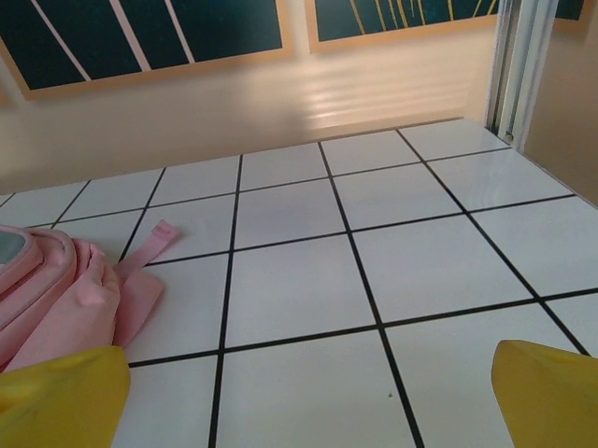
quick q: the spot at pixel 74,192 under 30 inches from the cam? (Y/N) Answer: Y
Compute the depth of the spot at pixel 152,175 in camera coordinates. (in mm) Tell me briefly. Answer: From where the picture was taken, the spot at pixel 152,175 is about 458 millimetres away.
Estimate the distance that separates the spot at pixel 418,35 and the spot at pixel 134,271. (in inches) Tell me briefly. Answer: The spot at pixel 418,35 and the spot at pixel 134,271 are 15.8 inches apart.
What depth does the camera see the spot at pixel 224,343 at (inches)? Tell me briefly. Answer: From where the picture was taken, the spot at pixel 224,343 is about 9.2 inches away.
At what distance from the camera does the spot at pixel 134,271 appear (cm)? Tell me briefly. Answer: The z-distance from the camera to the spot at pixel 134,271 is 29.0 centimetres.
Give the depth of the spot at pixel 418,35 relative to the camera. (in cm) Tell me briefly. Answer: The spot at pixel 418,35 appears at a camera distance of 43.0 centimetres.
